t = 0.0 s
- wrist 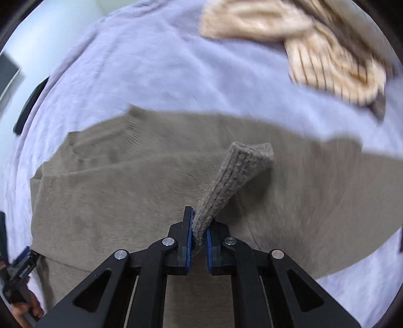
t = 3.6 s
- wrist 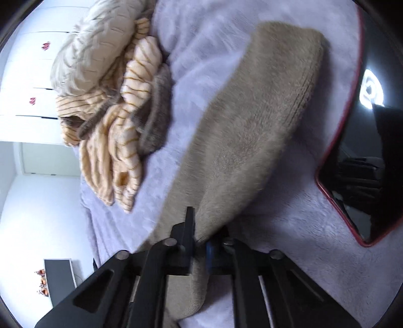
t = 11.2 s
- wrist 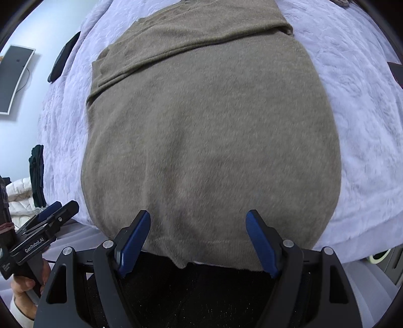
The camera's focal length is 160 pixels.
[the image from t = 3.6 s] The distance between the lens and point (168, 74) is 20.4 cm.
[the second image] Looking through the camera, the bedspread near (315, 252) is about 7.2 cm away.
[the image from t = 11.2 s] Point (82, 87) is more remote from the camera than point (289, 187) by 15.2 cm.
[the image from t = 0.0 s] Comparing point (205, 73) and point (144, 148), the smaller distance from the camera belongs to point (144, 148).
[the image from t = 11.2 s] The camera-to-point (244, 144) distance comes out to 13.0 cm.
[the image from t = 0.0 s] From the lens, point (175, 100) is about 17.4 cm away.
